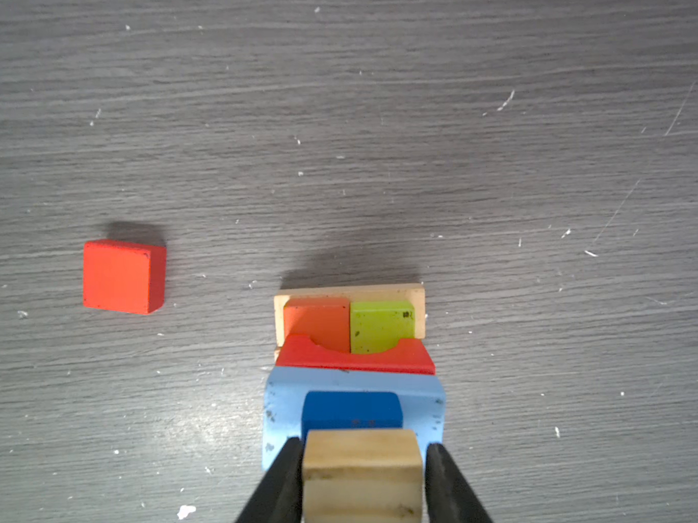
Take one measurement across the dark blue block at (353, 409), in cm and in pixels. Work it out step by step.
Actual size ≈ 3.0 cm
Opposite edges: (302, 416), (400, 404)
Size in pixels = √((400 − 302)² + (416 − 404)²) = 99 px
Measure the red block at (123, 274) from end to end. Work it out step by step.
Actual size ≈ 3.1 cm
Opposite edges: (121, 311), (126, 242)
Size in pixels = √((126 − 121)² + (311 − 242)²) = 69 px
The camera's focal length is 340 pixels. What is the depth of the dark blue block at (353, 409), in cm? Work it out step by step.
Distance = focal length × actual size ÷ size in pixels = 340 × 3.0 ÷ 99 = 10.3 cm
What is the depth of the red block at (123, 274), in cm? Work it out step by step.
Distance = focal length × actual size ÷ size in pixels = 340 × 3.1 ÷ 69 = 15.3 cm
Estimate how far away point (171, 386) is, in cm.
18.7
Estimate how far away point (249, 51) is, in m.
0.163
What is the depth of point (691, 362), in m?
0.192
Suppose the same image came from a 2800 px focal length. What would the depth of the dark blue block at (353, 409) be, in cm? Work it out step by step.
Distance = focal length × actual size ÷ size in pixels = 2800 × 3.0 ÷ 99 = 84.8 cm
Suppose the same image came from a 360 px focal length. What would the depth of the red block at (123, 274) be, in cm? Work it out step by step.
Distance = focal length × actual size ÷ size in pixels = 360 × 3.1 ÷ 69 = 16.2 cm
